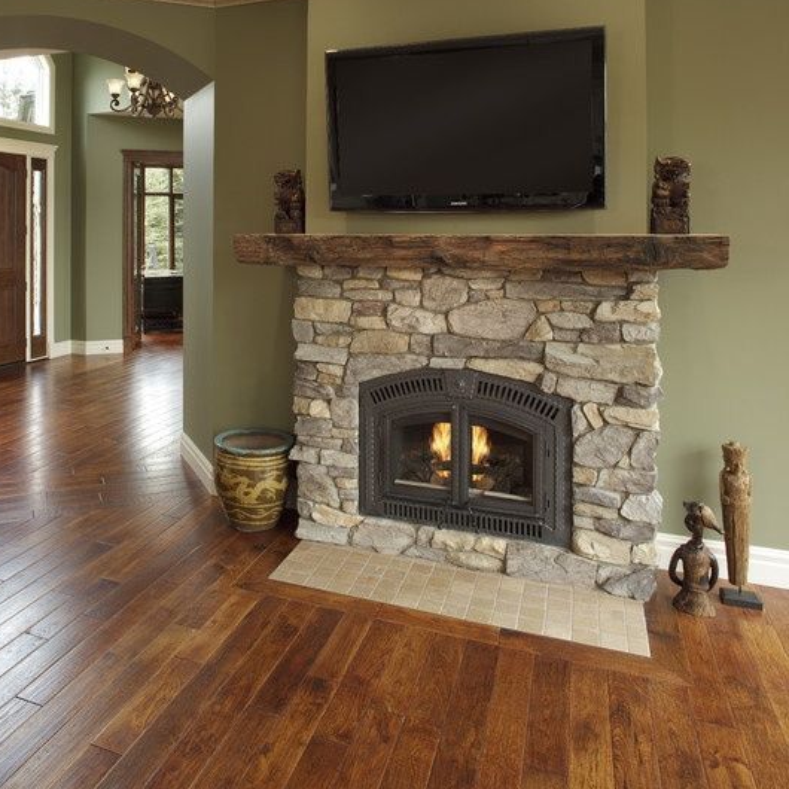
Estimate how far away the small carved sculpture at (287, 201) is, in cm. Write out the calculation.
Endpoints: (289, 169), (289, 234)
Real size ≈ 30.7 cm
Size in pixels = 234 - 169 = 65 px
Focal length ≈ 810 px
Distance = focal length * real size / size in pixels = 810 * 30.7 / 65 = 382.6 cm
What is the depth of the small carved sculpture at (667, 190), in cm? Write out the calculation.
Endpoints: (670, 156), (669, 235)
Real size ≈ 30.9 cm
Size in pixels = sqrt((670 - 669)^2 + (235 - 156)^2) = 79 px
Distance = focal length * real size / size in pixels = 810 * 30.9 / 79 = 316.8 cm
